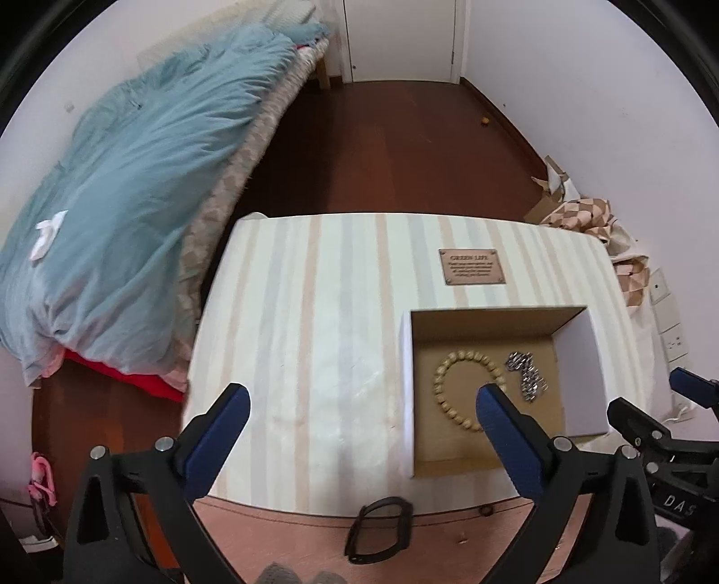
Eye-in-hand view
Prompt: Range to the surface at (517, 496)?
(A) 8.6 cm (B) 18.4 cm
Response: B

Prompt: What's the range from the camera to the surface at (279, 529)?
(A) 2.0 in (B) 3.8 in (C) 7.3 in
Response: C

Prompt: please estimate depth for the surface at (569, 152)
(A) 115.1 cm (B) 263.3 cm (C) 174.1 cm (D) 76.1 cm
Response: D

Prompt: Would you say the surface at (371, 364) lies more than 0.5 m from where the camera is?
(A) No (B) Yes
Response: A

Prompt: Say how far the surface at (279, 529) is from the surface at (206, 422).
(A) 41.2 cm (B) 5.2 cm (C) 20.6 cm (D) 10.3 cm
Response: C

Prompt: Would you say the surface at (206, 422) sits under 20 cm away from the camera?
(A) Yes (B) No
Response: A

